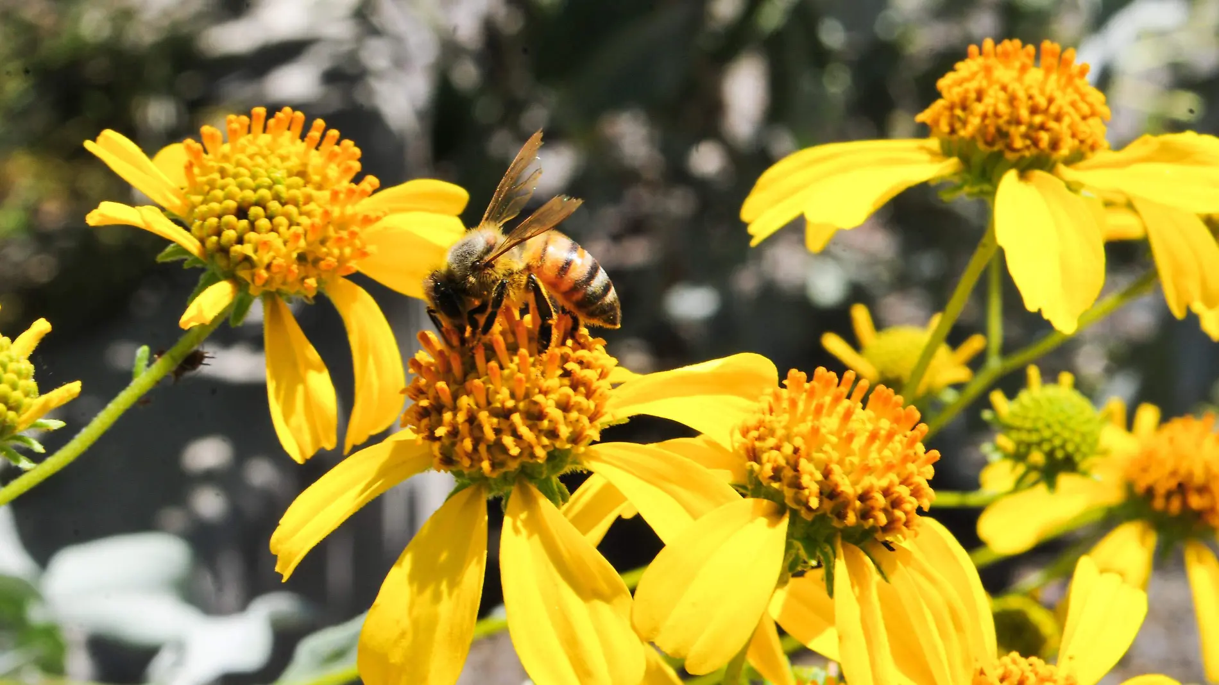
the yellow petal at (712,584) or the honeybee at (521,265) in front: the yellow petal
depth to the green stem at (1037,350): 12.3 cm
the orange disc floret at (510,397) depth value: 9.6 cm
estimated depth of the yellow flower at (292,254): 10.5 cm
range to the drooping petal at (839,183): 11.0 cm
